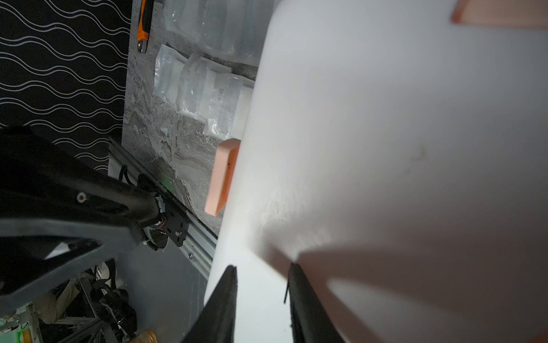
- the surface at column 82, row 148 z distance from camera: 0.534 meters.
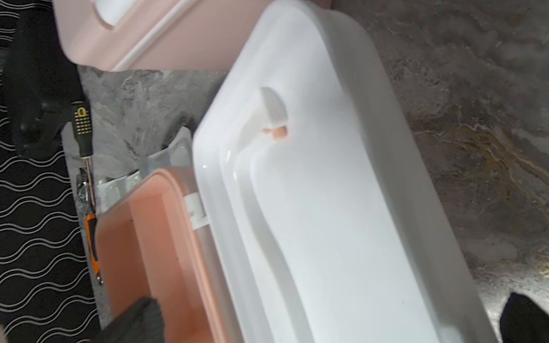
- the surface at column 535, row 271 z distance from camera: 0.201 meters.
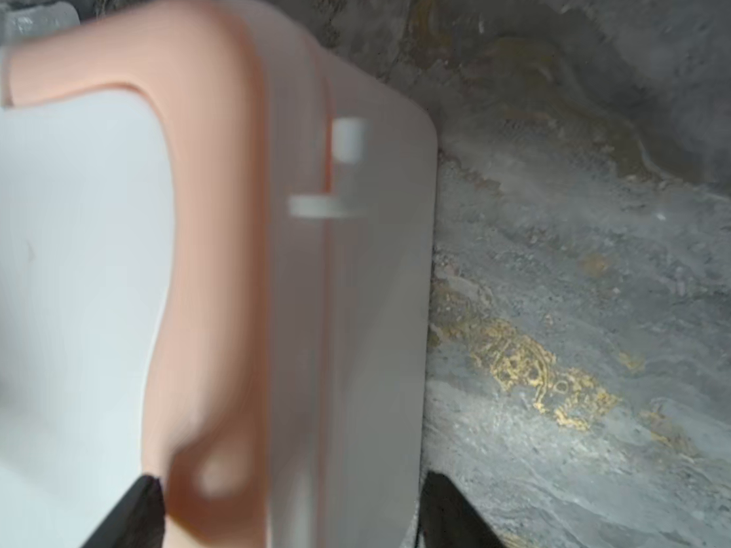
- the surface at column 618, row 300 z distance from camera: 0.200 meters.
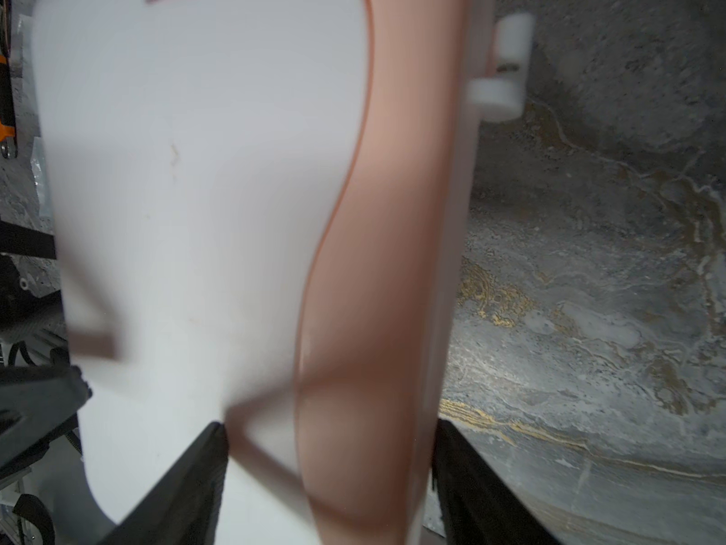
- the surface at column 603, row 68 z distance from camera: 0.170 meters.
